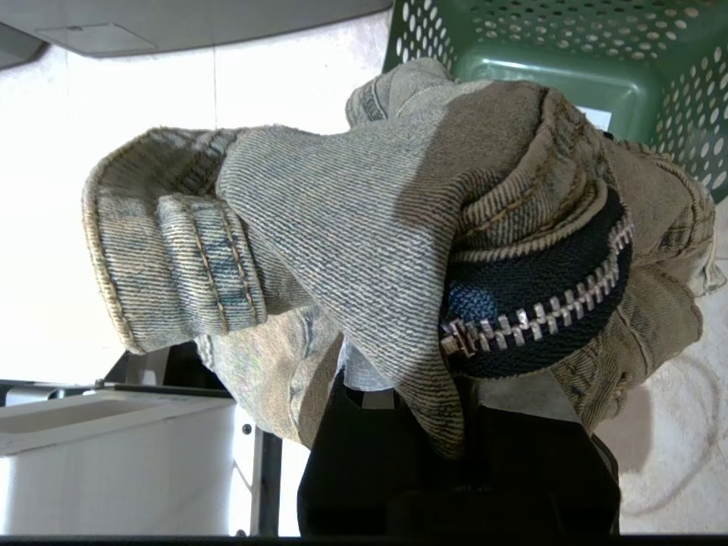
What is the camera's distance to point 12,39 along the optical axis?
3.135 ft

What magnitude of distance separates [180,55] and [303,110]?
0.271 metres

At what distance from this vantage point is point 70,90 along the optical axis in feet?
3.363

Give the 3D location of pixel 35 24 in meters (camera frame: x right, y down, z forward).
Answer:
(-0.515, -0.390, 0.793)

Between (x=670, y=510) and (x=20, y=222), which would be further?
(x=20, y=222)

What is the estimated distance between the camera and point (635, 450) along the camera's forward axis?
800 millimetres

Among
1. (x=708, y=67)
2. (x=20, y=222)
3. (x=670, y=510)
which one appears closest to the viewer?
(x=708, y=67)

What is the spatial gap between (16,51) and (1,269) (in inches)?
18.25

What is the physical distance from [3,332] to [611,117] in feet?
4.318

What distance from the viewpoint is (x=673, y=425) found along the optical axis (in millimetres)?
781

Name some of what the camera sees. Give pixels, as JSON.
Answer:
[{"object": "clothes", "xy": [384, 249]}]

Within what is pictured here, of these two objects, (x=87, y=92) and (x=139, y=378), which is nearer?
(x=139, y=378)

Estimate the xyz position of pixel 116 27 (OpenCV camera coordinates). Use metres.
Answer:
(-0.394, -0.391, 0.798)

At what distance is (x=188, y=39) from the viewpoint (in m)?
0.851

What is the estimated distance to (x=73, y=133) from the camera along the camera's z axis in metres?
1.034

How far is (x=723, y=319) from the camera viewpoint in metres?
0.744

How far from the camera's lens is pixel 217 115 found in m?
0.943

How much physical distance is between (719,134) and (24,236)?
1260 millimetres
